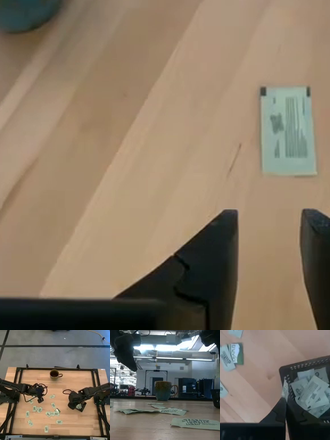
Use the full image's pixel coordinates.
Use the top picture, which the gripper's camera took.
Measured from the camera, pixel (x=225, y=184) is 23.6cm away.
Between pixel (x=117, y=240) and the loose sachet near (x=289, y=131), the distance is 13.2cm.
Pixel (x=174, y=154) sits 24.8cm from the camera.
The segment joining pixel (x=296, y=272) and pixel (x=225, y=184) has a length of 6.9cm.
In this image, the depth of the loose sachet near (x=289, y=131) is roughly 23.7cm.
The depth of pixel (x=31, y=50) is 29.0cm.
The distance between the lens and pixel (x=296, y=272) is 21.3cm.
